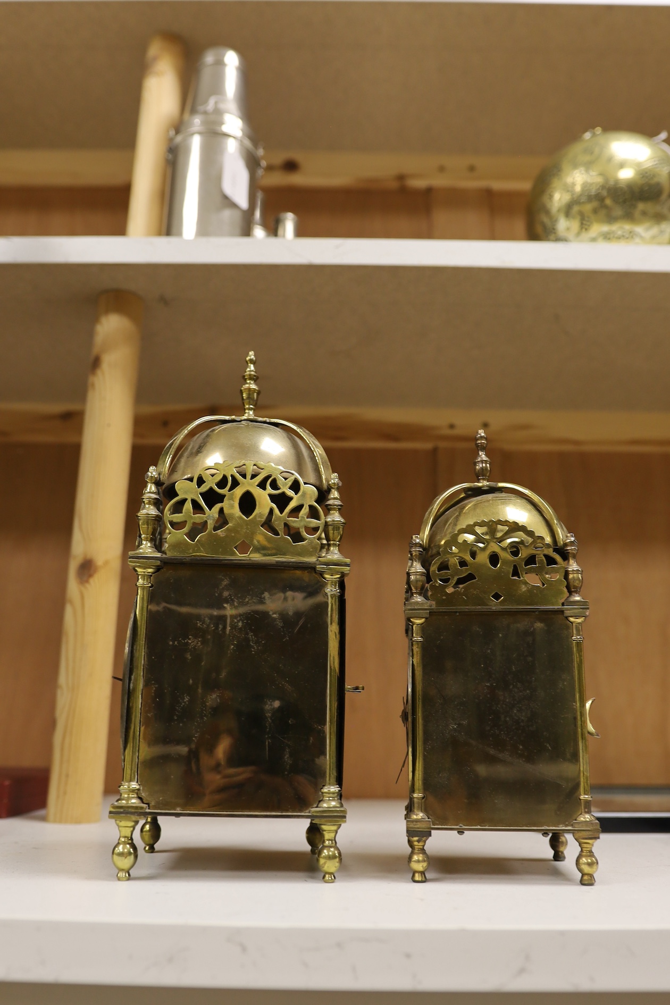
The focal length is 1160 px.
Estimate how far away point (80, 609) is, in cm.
103.5
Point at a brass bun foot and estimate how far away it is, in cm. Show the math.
Location: (125, 848)
Edge pixels: (122, 881), (126, 817)
Size in the image = sqrt((126 - 122)^2 + (881 - 817)^2) = 64 px
Actual size: about 4.5 cm
Distance from the camera = focal length * actual size / size in the image = 1160 * 4.5 / 64 = 81.6 cm
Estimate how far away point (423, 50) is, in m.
1.199
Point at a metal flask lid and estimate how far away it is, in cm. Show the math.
Location: (218, 100)
Edge pixels: (217, 45), (219, 135)
Size in the image = sqrt((219 - 217)^2 + (135 - 45)^2) = 90 px
Actual size: about 8.9 cm
Distance from the camera = focal length * actual size / size in the image = 1160 * 8.9 / 90 = 114.7 cm
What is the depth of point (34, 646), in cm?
126.3
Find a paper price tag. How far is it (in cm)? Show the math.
Location: (235, 179)
Edge pixels: (230, 150), (240, 208)
Size in the image = sqrt((240 - 230)^2 + (208 - 150)^2) = 59 px
Actual size: about 5.8 cm
Distance from the camera = focal length * actual size / size in the image = 1160 * 5.8 / 59 = 114.0 cm
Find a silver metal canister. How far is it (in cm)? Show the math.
Location: (214, 155)
Edge pixels: (208, 235), (222, 46)
Size in the image = sqrt((222 - 208)^2 + (235 - 46)^2) = 190 px
Actual size: about 18.5 cm
Distance from the camera = focal length * actual size / size in the image = 1160 * 18.5 / 190 = 112.9 cm
